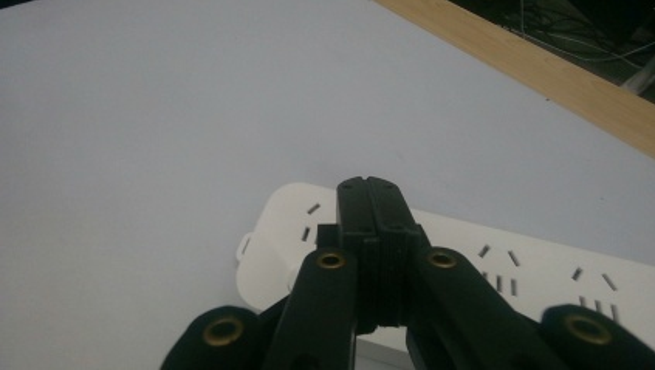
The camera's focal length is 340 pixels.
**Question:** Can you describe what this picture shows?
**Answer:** A black gripper is positioned over a white power strip on a pale grey surface, with a wooden edge and some cables at the upper right.

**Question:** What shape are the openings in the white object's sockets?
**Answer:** Narrow, straight slots

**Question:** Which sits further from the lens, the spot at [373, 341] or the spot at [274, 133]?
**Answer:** the spot at [274, 133]

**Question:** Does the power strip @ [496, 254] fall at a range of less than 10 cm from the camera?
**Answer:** no

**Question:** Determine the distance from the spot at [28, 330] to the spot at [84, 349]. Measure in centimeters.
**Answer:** around 3.1 cm

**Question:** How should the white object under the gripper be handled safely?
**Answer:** Hold it by its outer casing and keep metal parts out of the slots.

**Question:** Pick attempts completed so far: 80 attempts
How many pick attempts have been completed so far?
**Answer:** 80 attempts

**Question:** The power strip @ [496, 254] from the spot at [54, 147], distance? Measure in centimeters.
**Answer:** around 28.0 cm

